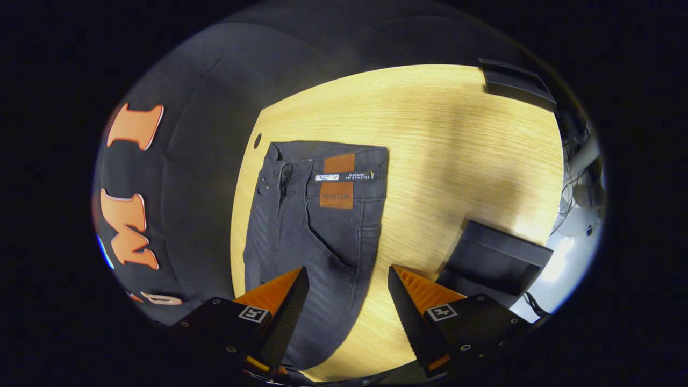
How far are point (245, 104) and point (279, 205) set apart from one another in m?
0.49

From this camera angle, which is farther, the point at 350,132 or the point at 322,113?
the point at 322,113

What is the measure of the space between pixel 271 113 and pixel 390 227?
48.4 centimetres

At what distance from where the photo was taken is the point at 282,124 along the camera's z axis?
33.8 centimetres

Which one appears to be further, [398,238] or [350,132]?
[350,132]

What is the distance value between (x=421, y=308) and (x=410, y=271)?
0.206 ft

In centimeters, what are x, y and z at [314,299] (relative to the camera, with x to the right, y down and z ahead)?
(-4.0, 15.3, 18.8)

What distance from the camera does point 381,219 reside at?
154mm

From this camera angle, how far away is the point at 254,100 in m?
0.46

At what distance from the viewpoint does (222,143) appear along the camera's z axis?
17.36 inches

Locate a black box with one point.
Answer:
(494, 258)

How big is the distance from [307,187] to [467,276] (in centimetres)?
20.8

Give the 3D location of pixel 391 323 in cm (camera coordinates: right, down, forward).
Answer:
(4.7, 14.8, 12.7)

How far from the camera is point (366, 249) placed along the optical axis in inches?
6.15

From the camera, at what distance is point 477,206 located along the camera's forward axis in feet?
0.33

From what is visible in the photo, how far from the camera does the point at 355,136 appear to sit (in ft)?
0.62

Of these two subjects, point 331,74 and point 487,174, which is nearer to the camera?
point 487,174

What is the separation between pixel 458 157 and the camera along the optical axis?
11.3cm

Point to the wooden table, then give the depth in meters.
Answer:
(456, 150), 0.113 meters
